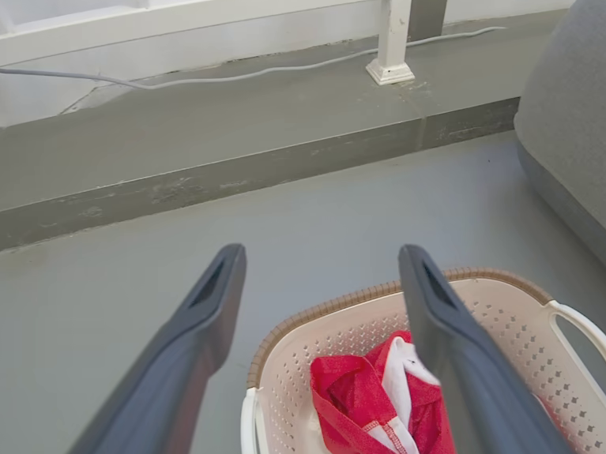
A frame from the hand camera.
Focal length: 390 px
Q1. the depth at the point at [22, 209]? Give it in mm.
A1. Somewhere near 570 mm.

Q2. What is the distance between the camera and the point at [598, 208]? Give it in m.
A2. It's roughly 0.435 m from the lens.

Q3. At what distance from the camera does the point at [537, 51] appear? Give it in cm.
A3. I'd estimate 76.9 cm.

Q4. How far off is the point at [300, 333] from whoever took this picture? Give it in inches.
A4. Roughly 14.0 in from the viewpoint.

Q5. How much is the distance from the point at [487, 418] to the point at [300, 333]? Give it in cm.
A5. That's roughly 30.4 cm.

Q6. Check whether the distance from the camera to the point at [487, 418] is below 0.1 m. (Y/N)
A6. Y

